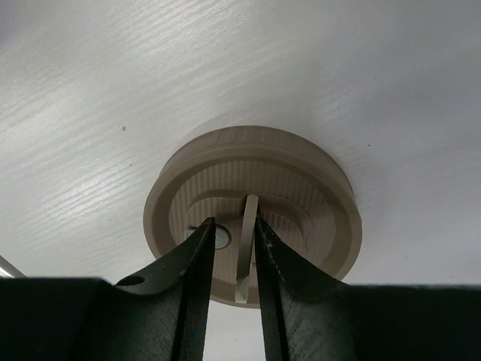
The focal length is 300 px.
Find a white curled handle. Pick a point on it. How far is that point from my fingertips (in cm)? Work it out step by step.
Where the fingertips would meet: pixel (233, 223), depth: about 14.9 cm
White curled handle: pixel (252, 199), depth: about 14.1 cm
Forward = object depth - fingertip depth = 14.1 - 14.9 = -0.8 cm
Right of the fingertips: about 1.0 cm
Down from the fingertips: about -1.2 cm
Total distance = sqrt(forward^2 + right^2 + down^2) = sqrt((-0.8)^2 + 1.0^2 + (-1.2)^2) = 1.8 cm
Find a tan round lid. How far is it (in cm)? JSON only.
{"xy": [228, 165], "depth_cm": 13.6}
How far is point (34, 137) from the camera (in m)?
0.16
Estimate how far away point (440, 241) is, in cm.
16.7
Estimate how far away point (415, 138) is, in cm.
13.5
